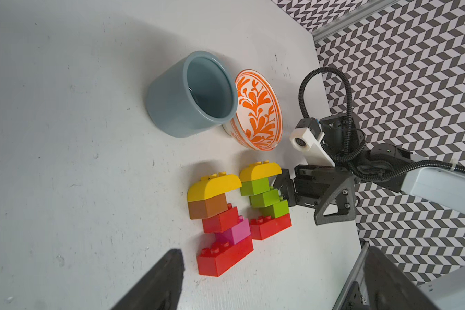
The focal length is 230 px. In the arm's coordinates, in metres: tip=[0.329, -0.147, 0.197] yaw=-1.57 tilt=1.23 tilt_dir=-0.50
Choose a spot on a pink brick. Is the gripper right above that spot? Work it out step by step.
Pink brick: at (239, 232)
Where the gripper would land: (88, 258)
Gap right in the picture ≈ 0.151 m
Gap up in the picture ≈ 0.027 m
Picture right, in the arm's axes = (cos(yaw), sin(yaw)) = (cos(-1.57), sin(-1.57)) = (0.001, -1.000)
Picture up, in the arm's axes = (-sin(yaw), cos(yaw)) = (1.000, 0.001)
Move = gap right · picture right + gap up · picture up = 0.151 · (0.001, -1.000) + 0.027 · (1.000, 0.001) = (0.027, -0.151) m
Target = tip + move = (0.329, -0.147) + (0.027, -0.151) = (0.356, -0.298) m
Distance to move = √(0.027² + (-0.151)²) = 0.153 m
Lined up (within 0.02 m)? 0.153 ≥ 0.02, so no
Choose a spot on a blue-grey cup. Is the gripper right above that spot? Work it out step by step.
Blue-grey cup: at (191, 102)
Where the gripper would land: (88, 258)
Gap right in the picture ≈ 0.022 m
Gap up in the picture ≈ 0.123 m
Picture right, in the arm's axes = (cos(yaw), sin(yaw)) = (cos(-1.57), sin(-1.57)) = (0.001, -1.000)
Picture up, in the arm's axes = (-sin(yaw), cos(yaw)) = (1.000, 0.001)
Move = gap right · picture right + gap up · picture up = 0.022 · (0.001, -1.000) + 0.123 · (1.000, 0.001) = (0.123, -0.022) m
Target = tip + move = (0.329, -0.147) + (0.123, -0.022) = (0.452, -0.169) m
Distance to move = √(0.123² + (-0.022)²) = 0.125 m
Lined up (within 0.02 m)? 0.125 ≥ 0.02, so no
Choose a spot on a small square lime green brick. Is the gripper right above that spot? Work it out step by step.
Small square lime green brick: at (268, 198)
Where the gripper would land: (88, 258)
Gap right in the picture ≈ 0.203 m
Gap up in the picture ≈ 0.075 m
Picture right, in the arm's axes = (cos(yaw), sin(yaw)) = (cos(-1.57), sin(-1.57)) = (0.001, -1.000)
Picture up, in the arm's axes = (-sin(yaw), cos(yaw)) = (1.000, 0.001)
Move = gap right · picture right + gap up · picture up = 0.203 · (0.001, -1.000) + 0.075 · (1.000, 0.001) = (0.075, -0.203) m
Target = tip + move = (0.329, -0.147) + (0.075, -0.203) = (0.404, -0.350) m
Distance to move = √(0.075² + (-0.203)²) = 0.216 m
Lined up (within 0.02 m)? 0.216 ≥ 0.02, so no
